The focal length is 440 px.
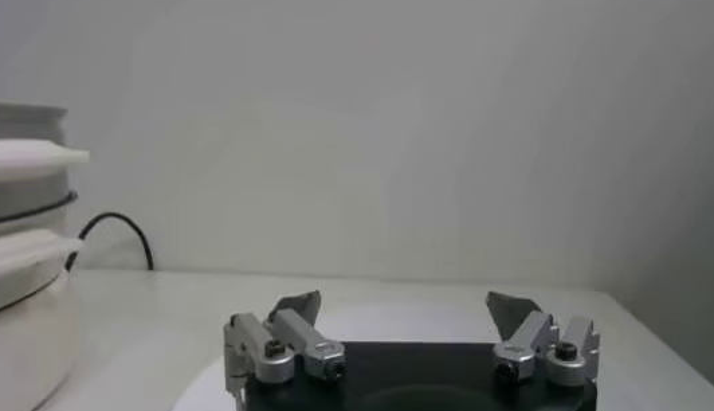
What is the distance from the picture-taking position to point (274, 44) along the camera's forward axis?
22.68 inches

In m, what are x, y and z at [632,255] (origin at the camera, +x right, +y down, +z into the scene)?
(0.372, 0.068, 0.567)

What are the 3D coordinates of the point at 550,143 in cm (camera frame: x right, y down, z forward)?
(25.2, -8.1, 55.3)

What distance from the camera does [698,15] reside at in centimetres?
50.1

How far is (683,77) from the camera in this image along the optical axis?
1.694 feet

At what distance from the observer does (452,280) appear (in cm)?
60.5

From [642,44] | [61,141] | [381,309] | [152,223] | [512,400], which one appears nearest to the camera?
[512,400]

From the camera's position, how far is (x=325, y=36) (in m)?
0.56

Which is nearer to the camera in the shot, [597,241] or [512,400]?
[512,400]

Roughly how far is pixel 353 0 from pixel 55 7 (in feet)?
1.34

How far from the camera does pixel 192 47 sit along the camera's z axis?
59.3cm

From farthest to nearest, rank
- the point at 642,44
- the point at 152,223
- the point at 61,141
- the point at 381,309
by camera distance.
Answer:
the point at 152,223 > the point at 642,44 > the point at 381,309 > the point at 61,141

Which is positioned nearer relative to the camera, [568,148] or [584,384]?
[584,384]

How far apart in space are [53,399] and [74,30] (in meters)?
0.49

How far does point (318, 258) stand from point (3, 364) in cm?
36.8

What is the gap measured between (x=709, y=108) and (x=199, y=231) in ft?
2.28

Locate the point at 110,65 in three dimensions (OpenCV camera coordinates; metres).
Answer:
(-0.335, -0.191, 0.614)

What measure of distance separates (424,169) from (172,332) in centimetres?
35.0

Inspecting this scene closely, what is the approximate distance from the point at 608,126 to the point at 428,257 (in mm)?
289

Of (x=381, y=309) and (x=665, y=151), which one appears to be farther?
(x=665, y=151)

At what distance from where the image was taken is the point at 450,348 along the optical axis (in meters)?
0.16

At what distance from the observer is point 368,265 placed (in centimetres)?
61.6

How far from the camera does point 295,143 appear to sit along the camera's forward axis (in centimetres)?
59.5
